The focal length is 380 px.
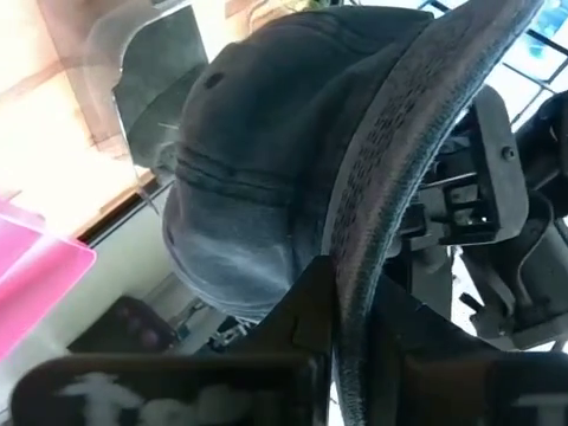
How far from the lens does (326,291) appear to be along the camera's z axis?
0.268 feet

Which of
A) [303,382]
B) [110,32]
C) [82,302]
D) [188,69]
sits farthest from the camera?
[82,302]

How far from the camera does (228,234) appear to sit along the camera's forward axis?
14.3 cm

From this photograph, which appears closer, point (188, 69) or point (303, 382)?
point (303, 382)

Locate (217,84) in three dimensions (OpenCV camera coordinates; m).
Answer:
(-0.025, -0.048, 0.146)

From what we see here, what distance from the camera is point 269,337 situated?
0.206ft

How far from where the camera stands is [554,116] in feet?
0.740

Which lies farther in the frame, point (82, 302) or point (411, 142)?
point (82, 302)

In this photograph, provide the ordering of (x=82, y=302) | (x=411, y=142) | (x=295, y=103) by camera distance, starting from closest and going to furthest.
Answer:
(x=411, y=142)
(x=295, y=103)
(x=82, y=302)

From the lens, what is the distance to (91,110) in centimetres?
39.7

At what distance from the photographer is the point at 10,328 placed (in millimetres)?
452

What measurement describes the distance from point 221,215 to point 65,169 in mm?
373

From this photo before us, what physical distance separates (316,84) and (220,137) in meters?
0.039

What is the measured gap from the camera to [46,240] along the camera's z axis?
48.7cm

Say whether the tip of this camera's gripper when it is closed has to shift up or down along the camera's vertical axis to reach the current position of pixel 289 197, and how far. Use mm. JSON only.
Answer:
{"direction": "up", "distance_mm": 24}

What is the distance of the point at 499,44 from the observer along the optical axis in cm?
7.1

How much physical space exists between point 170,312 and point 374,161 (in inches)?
122.56

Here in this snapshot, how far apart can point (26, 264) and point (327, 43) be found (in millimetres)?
494

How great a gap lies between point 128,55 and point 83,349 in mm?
2774

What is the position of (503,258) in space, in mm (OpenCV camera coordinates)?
(121, 25, 205)

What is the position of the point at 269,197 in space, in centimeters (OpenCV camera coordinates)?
(-0.5, -0.6, 13.7)

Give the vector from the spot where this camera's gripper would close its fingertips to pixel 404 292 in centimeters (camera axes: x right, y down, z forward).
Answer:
(0.7, -0.2, -2.8)

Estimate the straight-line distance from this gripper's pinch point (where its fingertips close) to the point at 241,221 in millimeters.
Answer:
49

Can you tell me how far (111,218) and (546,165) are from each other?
1.700 ft

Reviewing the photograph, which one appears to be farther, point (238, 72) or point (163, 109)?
point (163, 109)

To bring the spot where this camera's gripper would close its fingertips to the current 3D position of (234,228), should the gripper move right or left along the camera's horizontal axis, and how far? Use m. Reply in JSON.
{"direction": "left", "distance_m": 0.035}

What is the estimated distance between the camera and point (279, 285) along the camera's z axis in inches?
5.70
